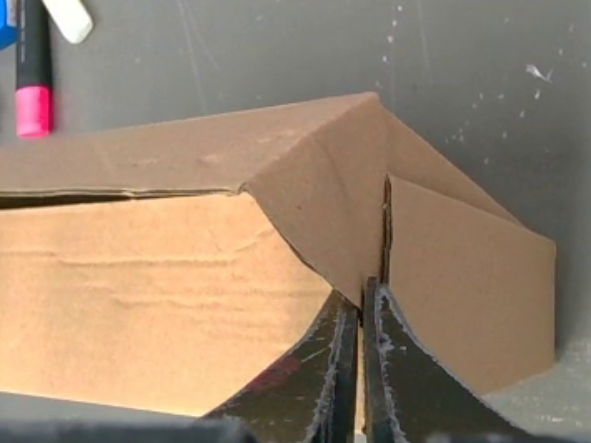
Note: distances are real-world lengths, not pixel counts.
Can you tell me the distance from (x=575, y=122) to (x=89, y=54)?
0.336 meters

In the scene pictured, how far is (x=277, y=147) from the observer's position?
13.8 centimetres

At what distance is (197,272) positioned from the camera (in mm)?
178

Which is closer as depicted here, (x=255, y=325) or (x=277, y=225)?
(x=277, y=225)

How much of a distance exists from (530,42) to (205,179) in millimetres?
226

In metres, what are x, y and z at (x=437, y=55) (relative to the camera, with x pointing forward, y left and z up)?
(0.331, -0.074, 0.086)

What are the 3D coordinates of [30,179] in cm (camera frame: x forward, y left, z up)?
(20.8, 7.9, 1.3)

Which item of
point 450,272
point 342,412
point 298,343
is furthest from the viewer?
point 450,272

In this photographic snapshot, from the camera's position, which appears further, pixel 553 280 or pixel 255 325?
pixel 553 280

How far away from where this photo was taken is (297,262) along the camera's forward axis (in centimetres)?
16.1

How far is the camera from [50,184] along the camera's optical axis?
0.196m

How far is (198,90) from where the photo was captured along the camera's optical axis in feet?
1.377

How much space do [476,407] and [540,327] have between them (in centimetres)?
21.5

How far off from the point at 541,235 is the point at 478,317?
11.0cm

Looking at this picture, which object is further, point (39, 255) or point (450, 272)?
point (39, 255)

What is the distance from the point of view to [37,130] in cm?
48.5

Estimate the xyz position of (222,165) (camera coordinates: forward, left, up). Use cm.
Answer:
(14.2, 1.5, 1.2)

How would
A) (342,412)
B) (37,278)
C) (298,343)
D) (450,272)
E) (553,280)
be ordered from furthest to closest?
(553,280) → (37,278) → (450,272) → (298,343) → (342,412)

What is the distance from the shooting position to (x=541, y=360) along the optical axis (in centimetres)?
28.3

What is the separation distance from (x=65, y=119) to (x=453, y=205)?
369mm

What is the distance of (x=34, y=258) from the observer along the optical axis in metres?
0.217

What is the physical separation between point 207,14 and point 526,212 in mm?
235

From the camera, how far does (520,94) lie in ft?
1.008
